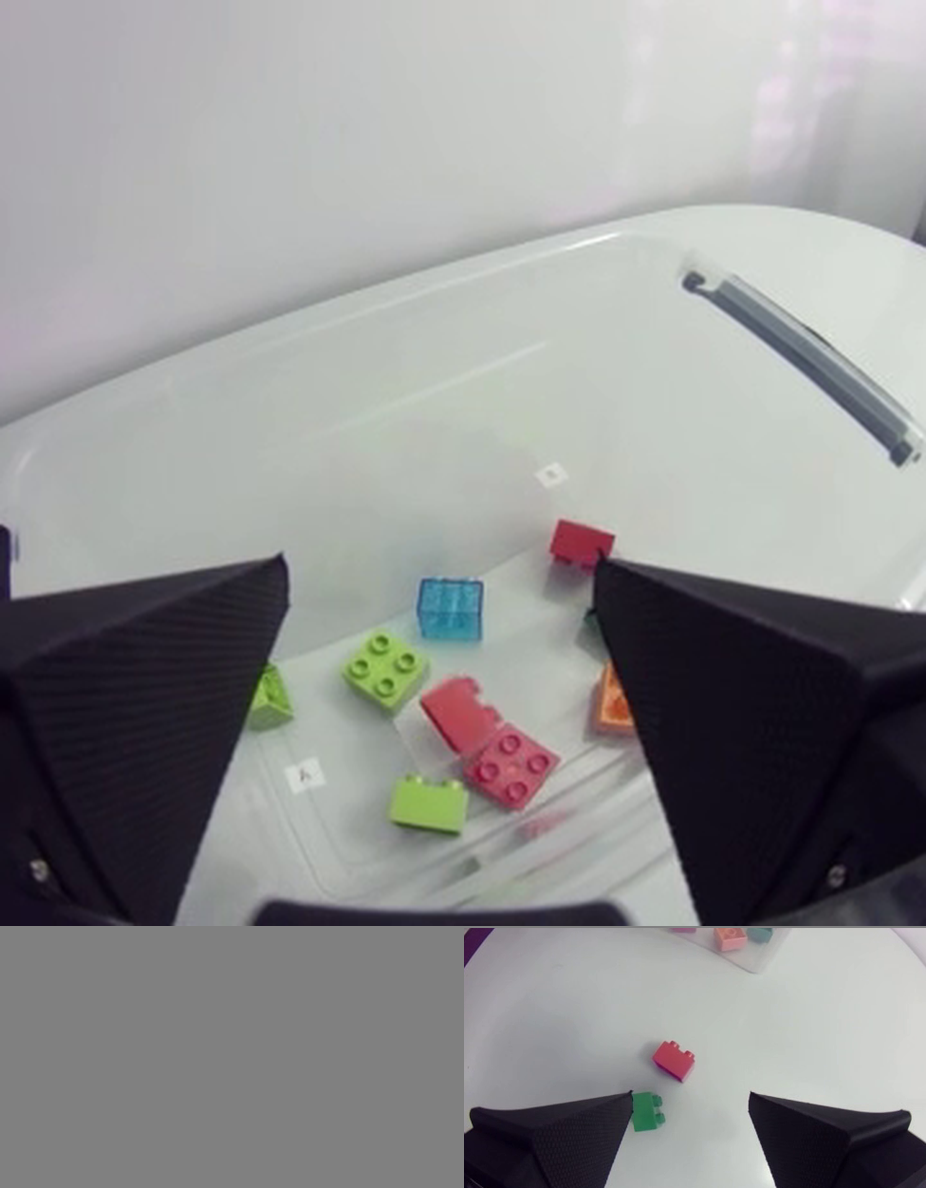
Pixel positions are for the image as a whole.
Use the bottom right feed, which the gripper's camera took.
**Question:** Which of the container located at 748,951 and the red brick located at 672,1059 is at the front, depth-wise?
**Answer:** the red brick

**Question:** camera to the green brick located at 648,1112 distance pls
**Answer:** approximately 168 millimeters

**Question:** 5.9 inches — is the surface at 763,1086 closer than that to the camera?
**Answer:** no

